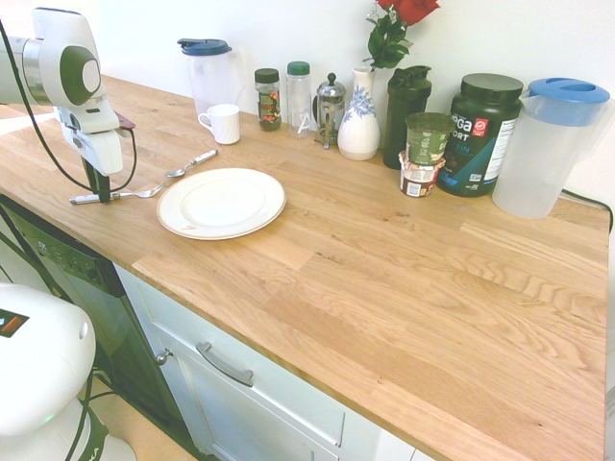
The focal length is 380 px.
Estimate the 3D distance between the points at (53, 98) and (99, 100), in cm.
11.5
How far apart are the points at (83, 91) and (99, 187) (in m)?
0.229
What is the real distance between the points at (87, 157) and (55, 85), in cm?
18.5
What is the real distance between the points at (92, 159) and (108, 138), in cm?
6.3
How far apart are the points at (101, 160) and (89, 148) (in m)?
0.045
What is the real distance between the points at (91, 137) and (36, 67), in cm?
13.5
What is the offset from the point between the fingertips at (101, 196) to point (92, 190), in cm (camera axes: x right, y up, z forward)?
-1.8, 1.2, -0.1
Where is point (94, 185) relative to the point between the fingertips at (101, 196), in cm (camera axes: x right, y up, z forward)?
-1.3, 2.2, -0.2
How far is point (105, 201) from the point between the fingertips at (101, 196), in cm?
2.8
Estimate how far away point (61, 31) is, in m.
0.571
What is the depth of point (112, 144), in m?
0.673
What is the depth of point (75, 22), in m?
0.596
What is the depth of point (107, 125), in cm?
65.9
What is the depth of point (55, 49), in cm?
54.3
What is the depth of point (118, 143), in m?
0.680
